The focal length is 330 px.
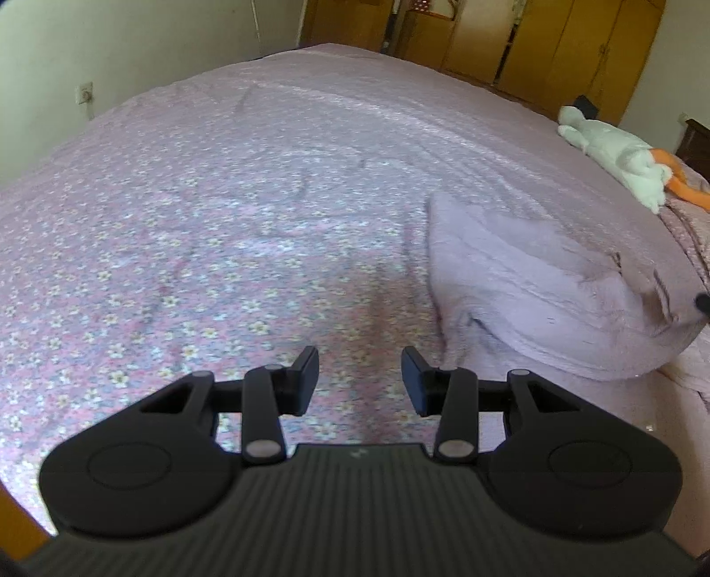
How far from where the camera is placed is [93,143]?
30.9cm

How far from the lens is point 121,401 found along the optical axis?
5.80 inches

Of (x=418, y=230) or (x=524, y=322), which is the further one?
(x=418, y=230)

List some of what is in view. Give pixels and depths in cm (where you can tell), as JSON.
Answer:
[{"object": "small pale lilac knitted garment", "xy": [531, 289], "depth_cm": 30.0}, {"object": "pink floral bedspread", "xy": [199, 247], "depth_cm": 24.1}, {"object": "wall socket", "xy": [85, 92]}]

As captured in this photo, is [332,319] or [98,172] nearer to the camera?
[332,319]

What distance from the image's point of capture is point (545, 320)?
27.4 cm

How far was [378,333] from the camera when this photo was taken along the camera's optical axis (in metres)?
0.228

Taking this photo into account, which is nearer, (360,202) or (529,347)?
(529,347)

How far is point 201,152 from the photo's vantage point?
13.15 inches

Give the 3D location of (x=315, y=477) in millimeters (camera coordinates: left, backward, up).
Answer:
(8, -52, -36)

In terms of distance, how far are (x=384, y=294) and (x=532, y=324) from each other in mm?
139

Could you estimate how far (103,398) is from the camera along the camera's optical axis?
143mm

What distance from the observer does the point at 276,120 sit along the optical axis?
42.9 cm

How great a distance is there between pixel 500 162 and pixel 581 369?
1.351 ft

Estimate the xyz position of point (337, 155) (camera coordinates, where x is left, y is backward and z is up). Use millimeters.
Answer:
(27, -389, 149)

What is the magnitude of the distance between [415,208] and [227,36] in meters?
2.297

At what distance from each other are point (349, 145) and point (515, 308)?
0.947 feet

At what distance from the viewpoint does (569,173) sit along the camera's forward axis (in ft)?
2.113
